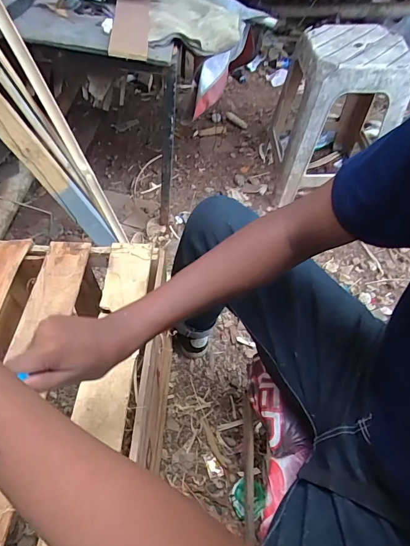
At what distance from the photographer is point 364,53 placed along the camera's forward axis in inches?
46.07

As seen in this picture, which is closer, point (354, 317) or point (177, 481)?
point (354, 317)

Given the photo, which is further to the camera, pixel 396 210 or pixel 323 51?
pixel 323 51

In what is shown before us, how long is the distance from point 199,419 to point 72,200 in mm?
656

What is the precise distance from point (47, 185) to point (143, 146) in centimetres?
75.2

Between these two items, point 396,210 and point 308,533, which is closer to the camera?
point 396,210

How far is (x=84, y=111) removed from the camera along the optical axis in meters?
1.728

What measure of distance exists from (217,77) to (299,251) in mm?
888

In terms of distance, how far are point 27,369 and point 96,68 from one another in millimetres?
861

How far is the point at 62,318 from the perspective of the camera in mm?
398

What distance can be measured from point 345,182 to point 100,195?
2.656ft

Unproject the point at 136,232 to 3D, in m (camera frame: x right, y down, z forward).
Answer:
(-0.239, -0.140, 1.295)

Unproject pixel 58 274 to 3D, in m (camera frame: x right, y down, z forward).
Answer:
(-0.282, 0.004, 0.700)

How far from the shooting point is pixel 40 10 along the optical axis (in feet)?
3.172

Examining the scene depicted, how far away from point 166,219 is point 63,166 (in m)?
0.400

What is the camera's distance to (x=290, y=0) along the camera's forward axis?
7.742ft

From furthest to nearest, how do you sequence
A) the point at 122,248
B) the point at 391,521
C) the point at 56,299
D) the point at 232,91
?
1. the point at 232,91
2. the point at 122,248
3. the point at 56,299
4. the point at 391,521

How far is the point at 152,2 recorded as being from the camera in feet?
3.508

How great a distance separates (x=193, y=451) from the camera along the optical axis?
2.755ft

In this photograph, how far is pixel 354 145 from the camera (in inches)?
62.83

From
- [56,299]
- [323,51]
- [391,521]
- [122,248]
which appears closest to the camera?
[391,521]

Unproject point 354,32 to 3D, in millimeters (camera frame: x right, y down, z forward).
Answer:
(468, -755, 1254)

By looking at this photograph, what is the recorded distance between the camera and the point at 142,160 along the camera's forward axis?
1.527 meters
